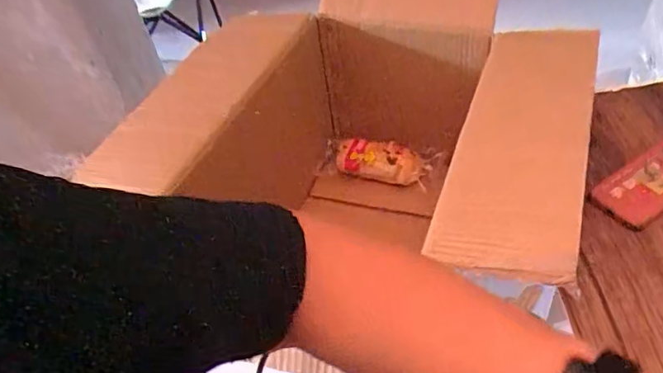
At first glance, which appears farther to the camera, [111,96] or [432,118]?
[111,96]

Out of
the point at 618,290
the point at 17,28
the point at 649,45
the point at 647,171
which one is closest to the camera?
the point at 618,290

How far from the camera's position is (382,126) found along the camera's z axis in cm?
90.9

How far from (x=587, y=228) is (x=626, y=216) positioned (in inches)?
2.03

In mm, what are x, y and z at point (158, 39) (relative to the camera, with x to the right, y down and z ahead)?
(-450, -390, 1530)

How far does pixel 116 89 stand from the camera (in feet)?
3.953

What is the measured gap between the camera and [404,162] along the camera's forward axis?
0.845m

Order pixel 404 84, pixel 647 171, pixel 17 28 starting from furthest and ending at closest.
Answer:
pixel 17 28
pixel 404 84
pixel 647 171

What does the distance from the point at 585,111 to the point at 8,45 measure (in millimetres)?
1102

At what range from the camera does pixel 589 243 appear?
1.823 feet

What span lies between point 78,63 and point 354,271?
1.063 meters

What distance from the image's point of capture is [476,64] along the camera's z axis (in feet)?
2.558

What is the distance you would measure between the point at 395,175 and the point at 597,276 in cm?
38.1

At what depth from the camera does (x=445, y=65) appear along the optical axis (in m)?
0.795

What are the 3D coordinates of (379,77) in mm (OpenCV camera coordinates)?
(79, -169, 845)

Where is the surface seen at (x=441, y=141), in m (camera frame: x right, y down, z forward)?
(0.182, -0.073, 0.861)

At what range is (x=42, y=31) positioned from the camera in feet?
3.806

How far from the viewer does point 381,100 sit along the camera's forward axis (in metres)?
0.877

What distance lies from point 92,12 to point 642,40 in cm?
130.4

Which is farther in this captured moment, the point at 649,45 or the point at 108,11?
the point at 649,45

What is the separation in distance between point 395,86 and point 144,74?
0.629 m

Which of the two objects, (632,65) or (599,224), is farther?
(632,65)

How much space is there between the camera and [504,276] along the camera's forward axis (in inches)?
17.27
